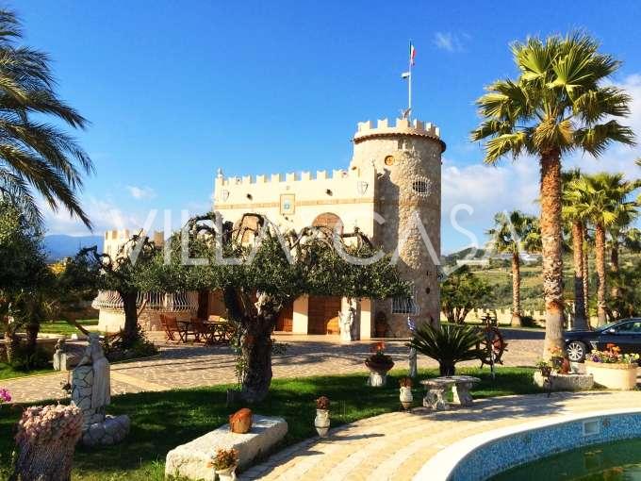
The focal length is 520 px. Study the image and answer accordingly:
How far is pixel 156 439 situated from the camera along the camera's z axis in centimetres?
746

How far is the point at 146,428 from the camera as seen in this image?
316 inches

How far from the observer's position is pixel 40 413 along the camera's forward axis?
5.42m

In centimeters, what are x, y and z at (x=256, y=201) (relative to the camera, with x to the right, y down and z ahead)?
(-330, -203, 2673)

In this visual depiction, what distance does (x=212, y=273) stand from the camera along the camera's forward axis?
894 cm

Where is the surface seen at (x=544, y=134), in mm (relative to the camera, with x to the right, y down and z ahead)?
(5813, -2753, 13383)

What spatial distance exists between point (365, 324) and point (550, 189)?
1189 cm

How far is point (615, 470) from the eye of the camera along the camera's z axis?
319 inches

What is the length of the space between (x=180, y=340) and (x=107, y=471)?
14.8 m

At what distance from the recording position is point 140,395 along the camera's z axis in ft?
34.3

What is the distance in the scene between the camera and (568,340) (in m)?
16.8

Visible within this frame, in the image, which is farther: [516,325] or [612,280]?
[516,325]

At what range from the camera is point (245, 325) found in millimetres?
9906

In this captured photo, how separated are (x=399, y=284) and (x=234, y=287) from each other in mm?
3620

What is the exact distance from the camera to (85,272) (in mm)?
16297

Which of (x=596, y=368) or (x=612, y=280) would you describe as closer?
(x=596, y=368)

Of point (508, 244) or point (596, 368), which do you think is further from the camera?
point (508, 244)

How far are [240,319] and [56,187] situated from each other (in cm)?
474

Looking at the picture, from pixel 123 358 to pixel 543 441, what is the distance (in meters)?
12.5

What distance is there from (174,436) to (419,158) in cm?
1998

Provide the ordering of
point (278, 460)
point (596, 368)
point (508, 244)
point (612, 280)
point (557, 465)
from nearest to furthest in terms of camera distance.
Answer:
1. point (278, 460)
2. point (557, 465)
3. point (596, 368)
4. point (612, 280)
5. point (508, 244)

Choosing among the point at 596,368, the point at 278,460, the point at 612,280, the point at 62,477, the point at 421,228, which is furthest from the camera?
the point at 612,280

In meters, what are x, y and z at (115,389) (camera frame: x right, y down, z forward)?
(-4.56, 3.30, 11.46)
